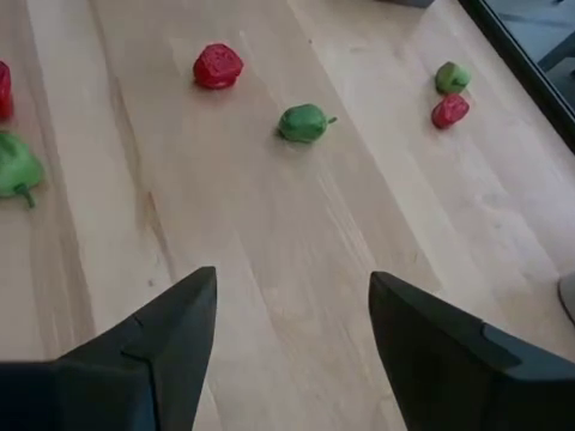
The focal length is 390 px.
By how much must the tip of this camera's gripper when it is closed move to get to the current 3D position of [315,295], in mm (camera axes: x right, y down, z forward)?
(15, 32, 143)

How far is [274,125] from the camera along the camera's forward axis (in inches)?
12.16

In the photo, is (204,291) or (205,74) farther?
(205,74)

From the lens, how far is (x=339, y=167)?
1.038ft

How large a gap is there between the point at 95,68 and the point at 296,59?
0.176 metres

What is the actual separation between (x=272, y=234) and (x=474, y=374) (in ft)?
0.659

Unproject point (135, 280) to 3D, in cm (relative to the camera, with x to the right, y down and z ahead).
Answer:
(-8.4, 3.6, 21.1)

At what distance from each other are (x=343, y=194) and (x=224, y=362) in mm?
155

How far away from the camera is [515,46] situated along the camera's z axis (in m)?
0.519

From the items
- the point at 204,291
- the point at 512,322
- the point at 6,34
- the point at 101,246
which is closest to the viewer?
the point at 204,291

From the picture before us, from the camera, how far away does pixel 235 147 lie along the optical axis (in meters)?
0.282

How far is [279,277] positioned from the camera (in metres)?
0.248

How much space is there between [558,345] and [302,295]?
8.86 inches

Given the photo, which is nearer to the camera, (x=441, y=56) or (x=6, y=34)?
(x=6, y=34)

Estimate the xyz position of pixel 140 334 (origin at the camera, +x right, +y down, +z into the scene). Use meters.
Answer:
(-0.025, 0.020, 0.065)

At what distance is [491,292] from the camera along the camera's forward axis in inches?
12.58

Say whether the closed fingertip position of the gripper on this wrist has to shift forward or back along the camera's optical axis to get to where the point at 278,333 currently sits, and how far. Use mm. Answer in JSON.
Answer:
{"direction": "forward", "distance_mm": 121}

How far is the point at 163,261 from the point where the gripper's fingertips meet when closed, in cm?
13.6

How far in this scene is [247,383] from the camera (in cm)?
21.0

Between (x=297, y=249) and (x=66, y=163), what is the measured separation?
0.508 ft

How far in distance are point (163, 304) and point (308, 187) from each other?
223 millimetres

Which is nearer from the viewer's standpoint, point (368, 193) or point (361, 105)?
point (368, 193)

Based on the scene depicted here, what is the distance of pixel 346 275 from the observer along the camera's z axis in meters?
0.270

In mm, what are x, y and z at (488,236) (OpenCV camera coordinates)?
(174, 18, 350)

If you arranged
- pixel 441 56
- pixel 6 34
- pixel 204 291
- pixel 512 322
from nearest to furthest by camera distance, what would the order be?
pixel 204 291 → pixel 6 34 → pixel 512 322 → pixel 441 56

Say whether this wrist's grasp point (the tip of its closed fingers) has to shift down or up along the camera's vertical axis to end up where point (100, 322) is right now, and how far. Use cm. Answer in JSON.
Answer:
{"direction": "down", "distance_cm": 3.6}

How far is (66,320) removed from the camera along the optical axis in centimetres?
18.8
